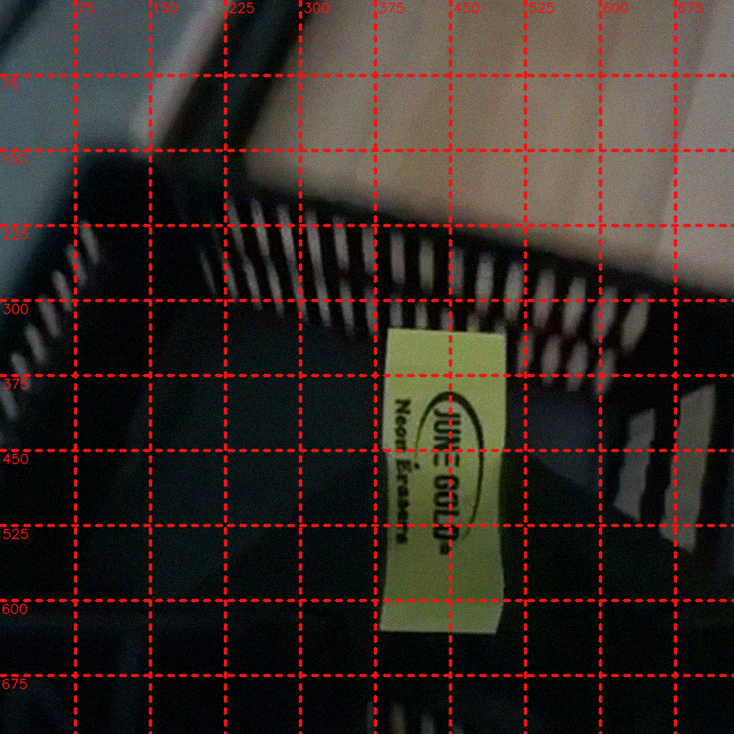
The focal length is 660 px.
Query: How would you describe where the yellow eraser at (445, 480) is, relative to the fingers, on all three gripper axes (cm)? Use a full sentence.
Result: Using the gripper's own axes, the move from the fingertips to the yellow eraser at (445, 480) is 0.2 centimetres to the left, 0.5 centimetres up and 0.7 centimetres back.
